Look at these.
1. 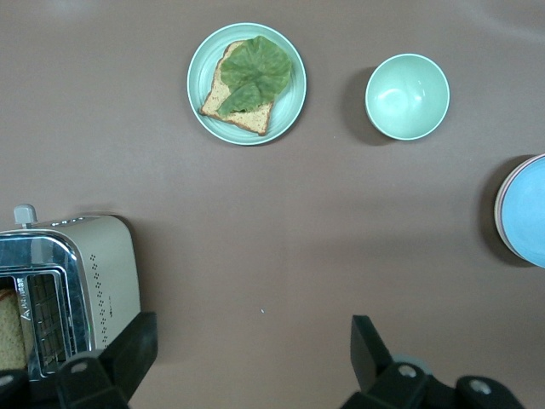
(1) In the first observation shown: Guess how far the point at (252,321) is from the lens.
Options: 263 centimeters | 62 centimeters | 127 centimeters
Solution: 62 centimeters
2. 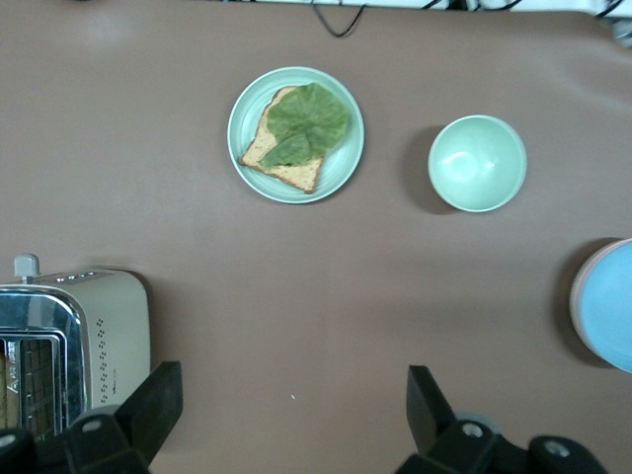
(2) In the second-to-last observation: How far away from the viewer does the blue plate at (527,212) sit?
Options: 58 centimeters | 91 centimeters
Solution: 58 centimeters
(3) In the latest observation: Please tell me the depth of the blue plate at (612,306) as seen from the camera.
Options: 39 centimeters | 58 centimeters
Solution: 58 centimeters
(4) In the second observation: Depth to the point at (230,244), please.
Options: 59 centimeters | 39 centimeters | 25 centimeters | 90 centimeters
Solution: 59 centimeters
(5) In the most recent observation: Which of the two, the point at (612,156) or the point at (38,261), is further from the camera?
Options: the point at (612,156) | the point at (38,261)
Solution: the point at (612,156)
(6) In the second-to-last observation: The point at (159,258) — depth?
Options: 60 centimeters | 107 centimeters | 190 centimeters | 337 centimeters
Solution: 60 centimeters
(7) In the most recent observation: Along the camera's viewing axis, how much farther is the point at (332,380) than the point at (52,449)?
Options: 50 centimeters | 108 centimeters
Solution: 50 centimeters
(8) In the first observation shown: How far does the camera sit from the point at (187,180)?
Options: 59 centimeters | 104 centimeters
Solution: 59 centimeters
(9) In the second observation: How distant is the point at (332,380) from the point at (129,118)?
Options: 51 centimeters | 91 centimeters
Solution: 51 centimeters
